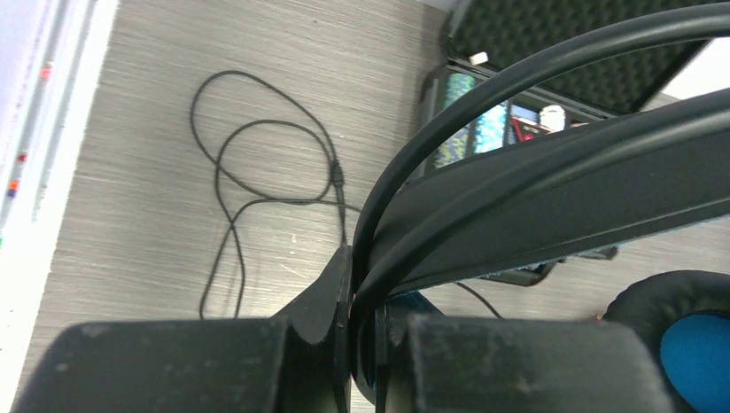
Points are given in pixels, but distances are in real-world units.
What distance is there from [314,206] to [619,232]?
0.422 m

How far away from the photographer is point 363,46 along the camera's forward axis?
0.526m

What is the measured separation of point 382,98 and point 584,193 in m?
0.468

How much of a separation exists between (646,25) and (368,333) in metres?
0.093

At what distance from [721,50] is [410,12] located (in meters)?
0.512

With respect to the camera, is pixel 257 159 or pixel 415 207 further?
pixel 257 159

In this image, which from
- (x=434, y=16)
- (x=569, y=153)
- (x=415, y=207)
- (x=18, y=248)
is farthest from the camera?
(x=434, y=16)

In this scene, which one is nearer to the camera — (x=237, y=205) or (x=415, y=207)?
(x=415, y=207)

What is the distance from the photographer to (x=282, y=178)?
47.6cm

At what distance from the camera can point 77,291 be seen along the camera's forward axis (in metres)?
0.401

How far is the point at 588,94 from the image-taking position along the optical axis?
560 millimetres

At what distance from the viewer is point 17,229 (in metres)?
0.405

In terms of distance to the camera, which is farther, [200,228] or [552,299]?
[552,299]

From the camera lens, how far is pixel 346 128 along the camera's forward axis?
50.7 centimetres

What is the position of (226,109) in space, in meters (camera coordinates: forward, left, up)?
(0.463, 0.168, 0.117)

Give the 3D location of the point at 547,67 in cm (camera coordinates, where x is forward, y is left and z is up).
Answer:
(8.6, -4.1, 3.1)

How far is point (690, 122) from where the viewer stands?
7.0cm

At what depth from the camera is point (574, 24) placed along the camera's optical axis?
49.2cm

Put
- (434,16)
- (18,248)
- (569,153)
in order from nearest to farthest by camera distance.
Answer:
(569,153) → (18,248) → (434,16)

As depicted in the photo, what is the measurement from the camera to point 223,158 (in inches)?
18.02

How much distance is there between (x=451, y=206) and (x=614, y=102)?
62.6 centimetres

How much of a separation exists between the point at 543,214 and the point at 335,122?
0.440 m

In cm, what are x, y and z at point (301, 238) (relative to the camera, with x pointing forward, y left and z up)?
(47.6, 7.8, -4.0)
